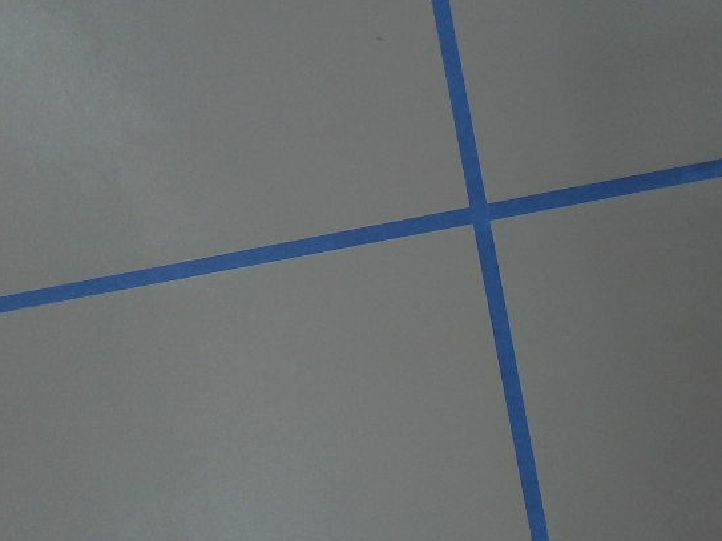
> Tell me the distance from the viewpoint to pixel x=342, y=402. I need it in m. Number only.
0.372
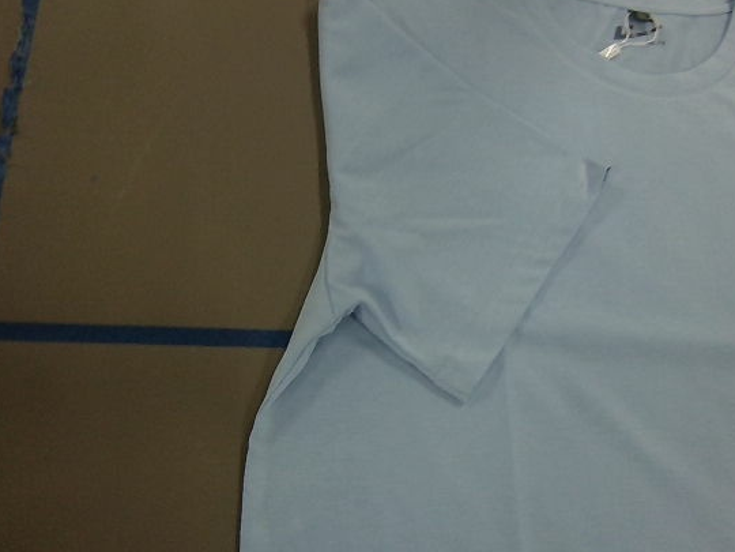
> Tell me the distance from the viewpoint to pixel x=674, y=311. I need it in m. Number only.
0.317
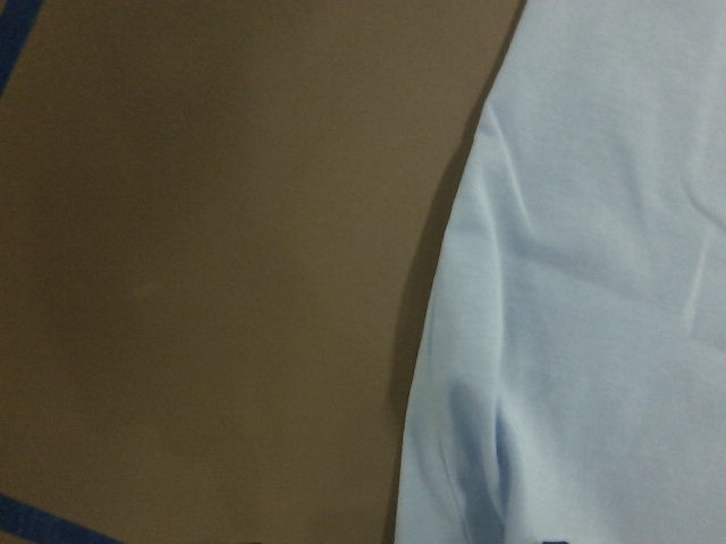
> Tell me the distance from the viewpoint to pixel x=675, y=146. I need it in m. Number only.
0.163
